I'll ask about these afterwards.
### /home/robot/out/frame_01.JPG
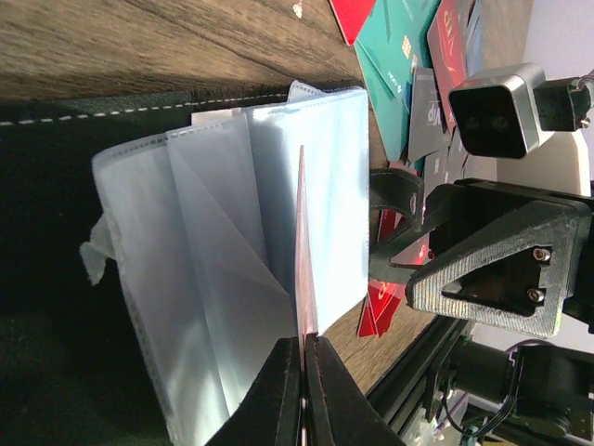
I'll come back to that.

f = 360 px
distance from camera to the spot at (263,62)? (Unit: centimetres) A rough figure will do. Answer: 11 cm.
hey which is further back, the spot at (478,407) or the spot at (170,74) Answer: The spot at (478,407).
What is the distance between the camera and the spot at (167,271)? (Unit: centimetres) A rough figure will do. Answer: 9 cm.
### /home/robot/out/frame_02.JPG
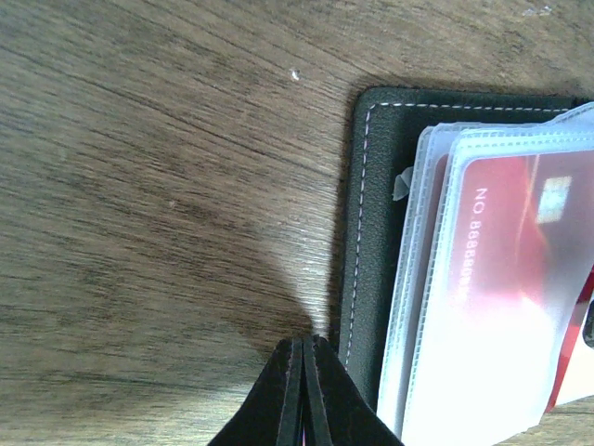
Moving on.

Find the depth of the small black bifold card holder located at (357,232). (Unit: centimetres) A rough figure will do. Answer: 8 cm.
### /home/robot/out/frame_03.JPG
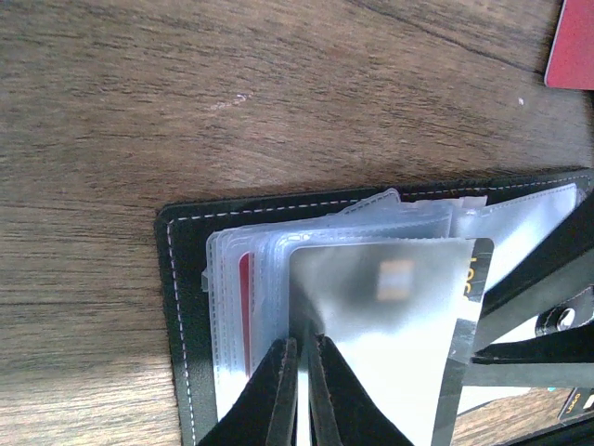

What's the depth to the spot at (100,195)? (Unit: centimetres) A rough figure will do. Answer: 8 cm.
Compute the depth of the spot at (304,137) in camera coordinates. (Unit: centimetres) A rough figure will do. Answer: 9 cm.
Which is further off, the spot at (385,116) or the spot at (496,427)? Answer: The spot at (496,427).
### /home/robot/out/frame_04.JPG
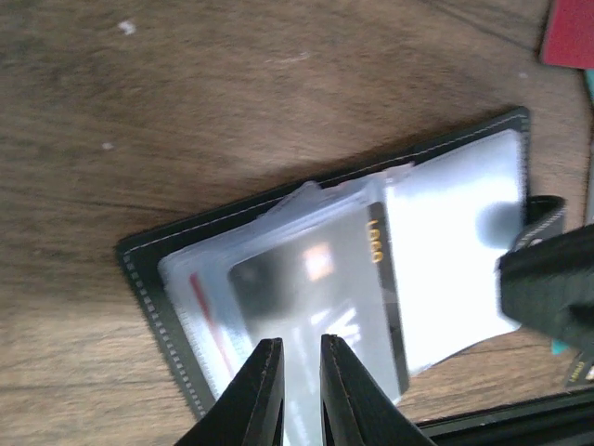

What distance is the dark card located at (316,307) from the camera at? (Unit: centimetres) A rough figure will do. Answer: 11 cm.
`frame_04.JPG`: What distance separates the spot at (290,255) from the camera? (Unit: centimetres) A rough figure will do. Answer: 11 cm.
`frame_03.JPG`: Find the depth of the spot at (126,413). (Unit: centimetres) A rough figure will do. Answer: 10 cm.
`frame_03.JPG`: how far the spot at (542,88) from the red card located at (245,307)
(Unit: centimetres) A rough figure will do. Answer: 11 cm.
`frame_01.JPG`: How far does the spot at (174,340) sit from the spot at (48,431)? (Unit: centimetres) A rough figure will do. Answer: 3 cm.
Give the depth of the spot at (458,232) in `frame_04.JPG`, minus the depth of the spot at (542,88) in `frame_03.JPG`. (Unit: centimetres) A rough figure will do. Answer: 2 cm.
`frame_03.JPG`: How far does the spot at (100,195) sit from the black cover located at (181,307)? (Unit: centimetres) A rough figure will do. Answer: 3 cm.
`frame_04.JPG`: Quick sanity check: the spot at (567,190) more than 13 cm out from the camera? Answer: Yes.
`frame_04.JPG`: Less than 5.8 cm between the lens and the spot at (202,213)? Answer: No.
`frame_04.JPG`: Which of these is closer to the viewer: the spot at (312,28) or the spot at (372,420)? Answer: The spot at (372,420).
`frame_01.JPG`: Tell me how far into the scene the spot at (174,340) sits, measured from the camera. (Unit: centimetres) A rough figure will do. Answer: 10 cm.
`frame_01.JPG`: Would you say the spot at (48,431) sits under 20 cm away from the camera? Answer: Yes.
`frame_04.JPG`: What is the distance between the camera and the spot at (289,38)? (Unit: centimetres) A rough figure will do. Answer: 10 cm.
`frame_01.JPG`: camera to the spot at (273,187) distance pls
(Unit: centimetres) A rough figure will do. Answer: 11 cm.
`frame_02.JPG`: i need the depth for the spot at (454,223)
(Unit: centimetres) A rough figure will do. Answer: 7 cm.
